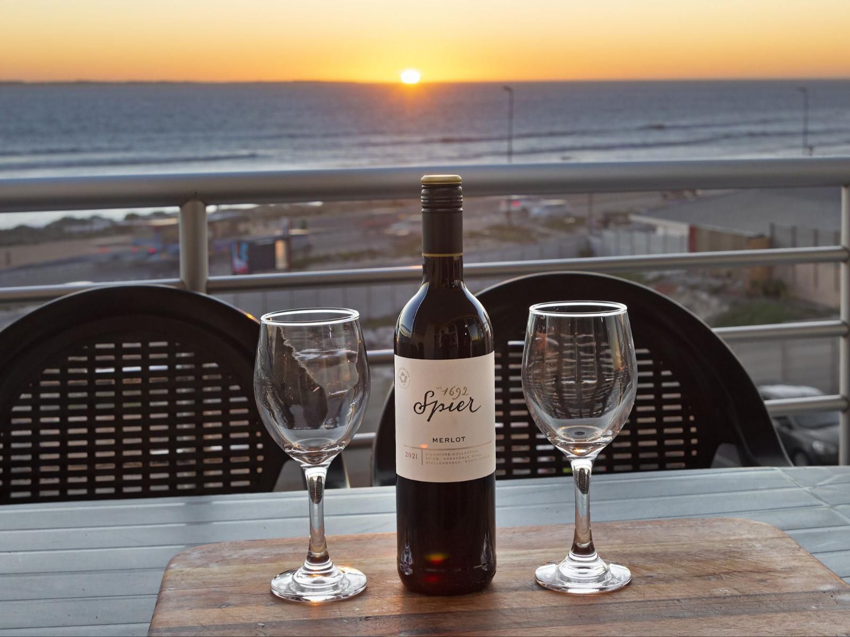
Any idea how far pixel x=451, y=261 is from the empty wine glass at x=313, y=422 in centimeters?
16.3
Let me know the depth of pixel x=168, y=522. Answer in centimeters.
128.0
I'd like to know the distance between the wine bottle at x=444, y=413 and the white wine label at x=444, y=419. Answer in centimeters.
0.4
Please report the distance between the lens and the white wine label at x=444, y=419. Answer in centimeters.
104.5
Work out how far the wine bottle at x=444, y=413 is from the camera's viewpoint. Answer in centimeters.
104.6
